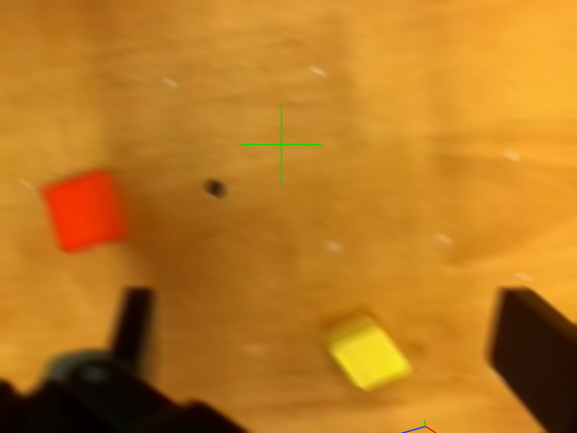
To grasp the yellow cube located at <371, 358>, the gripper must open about 1.2 in.
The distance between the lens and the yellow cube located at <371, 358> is 13.7 in.
